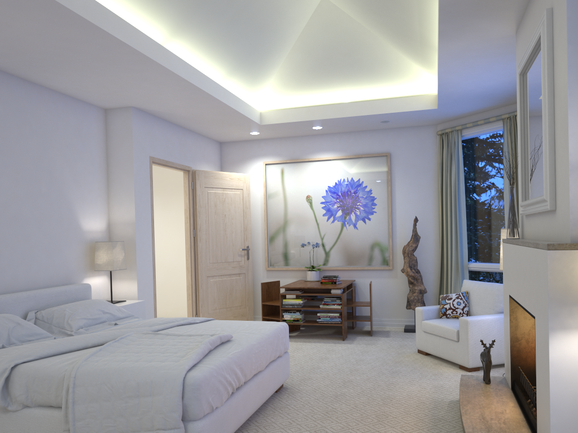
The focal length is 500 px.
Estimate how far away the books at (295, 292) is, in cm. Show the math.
Edges: (284, 292), (303, 292)
True size ≈ 22.2 cm
Size in the image = 303 - 284 = 19 px
Distance = focal length * true size / size in the image = 500 * 22.2 / 19 = 584.2 cm
